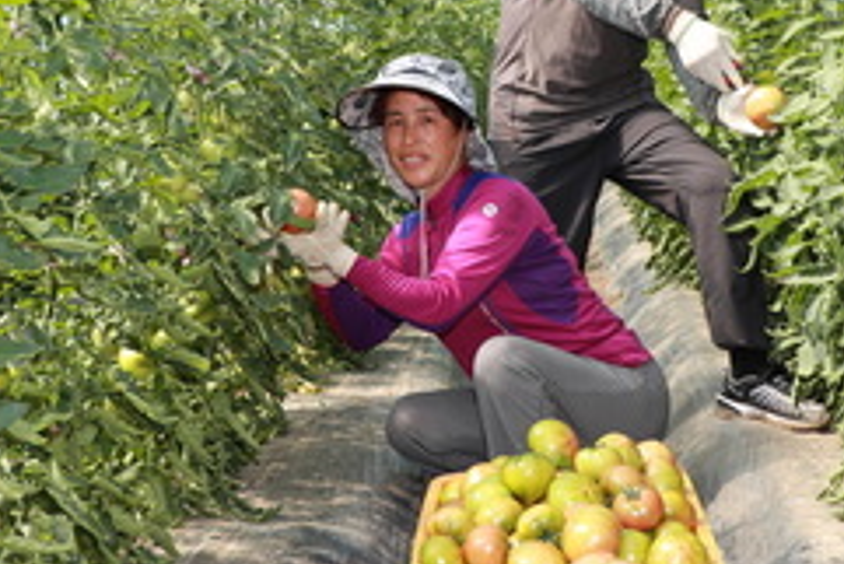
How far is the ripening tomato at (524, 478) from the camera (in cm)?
274.8
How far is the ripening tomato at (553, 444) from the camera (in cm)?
291.0
